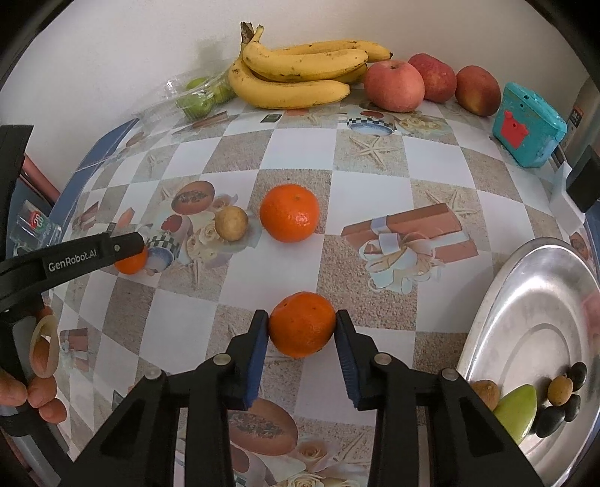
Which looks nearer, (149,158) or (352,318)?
(352,318)

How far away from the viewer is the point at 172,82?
303 mm

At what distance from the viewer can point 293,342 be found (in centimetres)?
10.6

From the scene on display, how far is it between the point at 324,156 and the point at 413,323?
0.155 metres

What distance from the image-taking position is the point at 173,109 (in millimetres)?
267

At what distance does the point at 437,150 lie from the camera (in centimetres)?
17.7

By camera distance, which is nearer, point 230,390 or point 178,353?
point 230,390

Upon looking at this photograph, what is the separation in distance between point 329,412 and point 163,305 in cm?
14.6

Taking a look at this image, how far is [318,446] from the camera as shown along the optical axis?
0.338 feet

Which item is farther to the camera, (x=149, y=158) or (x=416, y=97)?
(x=149, y=158)

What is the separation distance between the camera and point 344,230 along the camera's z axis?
16.0cm

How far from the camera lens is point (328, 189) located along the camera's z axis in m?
0.176

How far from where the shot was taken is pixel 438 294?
130 mm

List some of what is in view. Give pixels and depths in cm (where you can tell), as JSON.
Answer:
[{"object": "smooth orange mandarin", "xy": [302, 324], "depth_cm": 10.5}, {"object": "shiny round metal tray", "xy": [499, 292]}, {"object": "small brown round fruit", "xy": [231, 224], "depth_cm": 15.5}, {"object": "green wedge-shaped fruit", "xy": [518, 410]}, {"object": "turquoise plastic box", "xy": [527, 126]}]

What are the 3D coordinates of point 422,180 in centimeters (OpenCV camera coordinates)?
(10.4, -6.6, 16.6)

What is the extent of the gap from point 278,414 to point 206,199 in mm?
186

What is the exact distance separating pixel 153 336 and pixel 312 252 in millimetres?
142

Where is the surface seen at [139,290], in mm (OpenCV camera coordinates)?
(-144, 30, 169)
